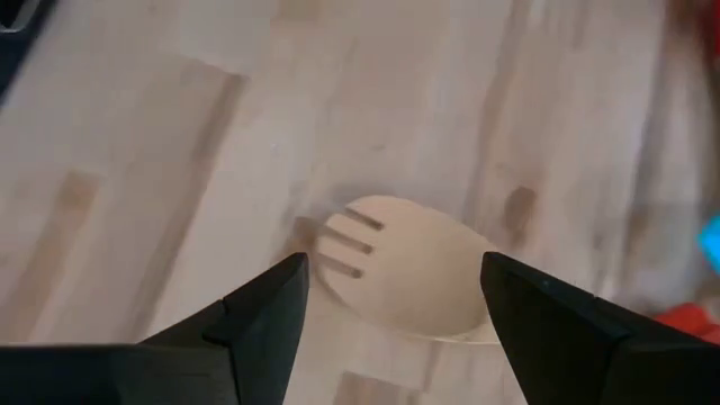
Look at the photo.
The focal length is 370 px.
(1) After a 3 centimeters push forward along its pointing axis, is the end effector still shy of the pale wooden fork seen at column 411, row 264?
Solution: yep
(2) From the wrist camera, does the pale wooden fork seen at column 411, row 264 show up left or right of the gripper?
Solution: right
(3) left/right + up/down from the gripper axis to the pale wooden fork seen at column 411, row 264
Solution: 1.1 centimeters right / 3.7 centimeters down
